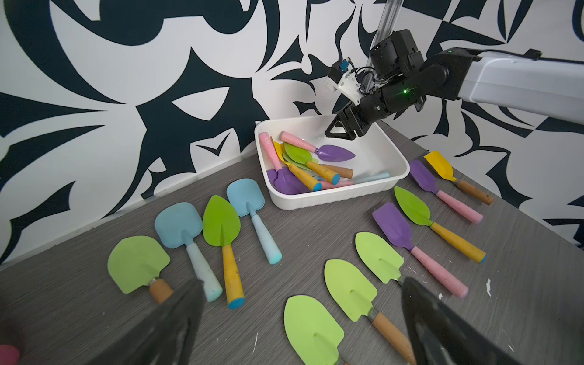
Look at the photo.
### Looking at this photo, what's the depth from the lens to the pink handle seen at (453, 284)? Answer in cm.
36.8

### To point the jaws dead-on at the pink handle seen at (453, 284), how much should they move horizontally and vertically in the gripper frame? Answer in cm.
28.0 to the right, 24.3 down

